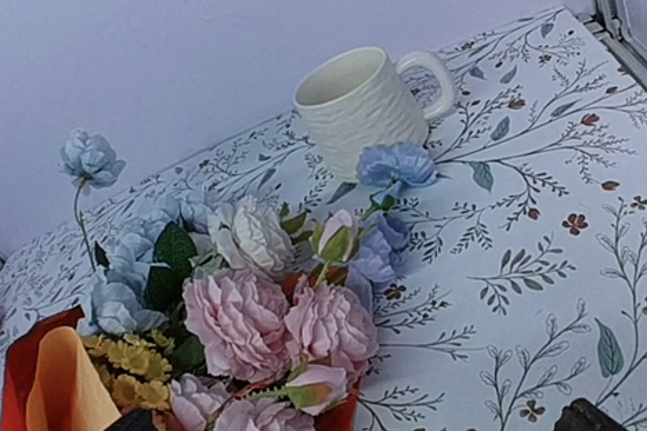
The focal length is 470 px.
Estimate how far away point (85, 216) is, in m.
0.72
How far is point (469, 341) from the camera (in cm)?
25.8
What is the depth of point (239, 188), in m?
0.52
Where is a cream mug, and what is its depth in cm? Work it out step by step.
Location: (357, 109)
Edge pixels: (312, 138), (441, 63)
Apparent size = sqrt((441 - 312)^2 + (138 - 63)^2) = 149 px
Actual size: about 12.5 cm
Depth = focal length * actual size / apparent size = 470 * 12.5 / 149 = 39.4 cm
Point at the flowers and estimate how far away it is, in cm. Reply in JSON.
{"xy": [260, 323], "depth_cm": 25.7}
